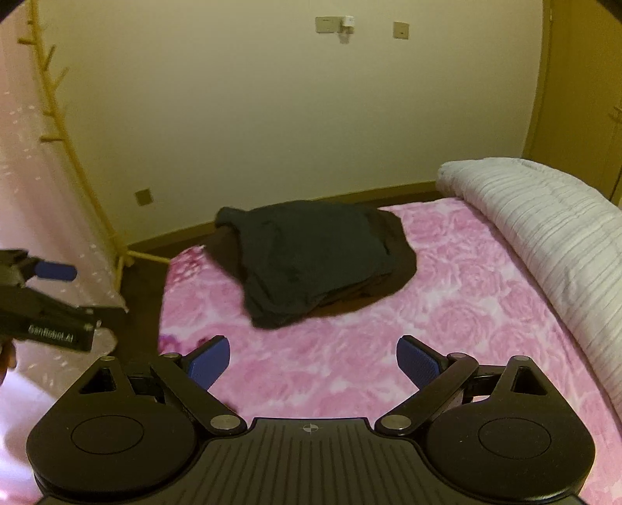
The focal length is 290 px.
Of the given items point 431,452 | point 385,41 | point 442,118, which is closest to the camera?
point 431,452

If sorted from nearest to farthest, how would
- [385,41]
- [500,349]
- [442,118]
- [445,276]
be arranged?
[500,349], [445,276], [385,41], [442,118]

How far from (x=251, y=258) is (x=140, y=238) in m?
1.38

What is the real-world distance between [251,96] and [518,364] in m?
1.39

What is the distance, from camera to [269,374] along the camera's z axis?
0.39m

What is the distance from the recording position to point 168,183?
1.33 meters

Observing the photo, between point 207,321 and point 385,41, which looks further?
point 385,41

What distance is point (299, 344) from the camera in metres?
0.42

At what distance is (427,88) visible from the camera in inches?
47.88

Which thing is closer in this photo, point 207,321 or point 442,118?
point 207,321

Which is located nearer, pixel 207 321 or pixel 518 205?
pixel 207 321

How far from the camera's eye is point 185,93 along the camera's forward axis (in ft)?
3.42

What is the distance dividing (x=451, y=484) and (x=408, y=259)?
493 millimetres

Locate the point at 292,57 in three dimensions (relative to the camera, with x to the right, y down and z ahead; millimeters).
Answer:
(-90, -948, 1040)

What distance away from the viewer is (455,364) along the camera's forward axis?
0.08m

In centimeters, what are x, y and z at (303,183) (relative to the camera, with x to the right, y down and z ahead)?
(-5.1, -47.9, 154.7)

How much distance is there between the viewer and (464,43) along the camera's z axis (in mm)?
1018

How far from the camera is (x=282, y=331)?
1.433ft

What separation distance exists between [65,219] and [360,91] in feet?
4.64

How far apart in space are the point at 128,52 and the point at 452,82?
1612mm

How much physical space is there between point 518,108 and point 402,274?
1.88 meters

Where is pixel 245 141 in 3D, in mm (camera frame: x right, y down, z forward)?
(-327, -631, 1295)

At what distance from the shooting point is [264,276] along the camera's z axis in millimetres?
458
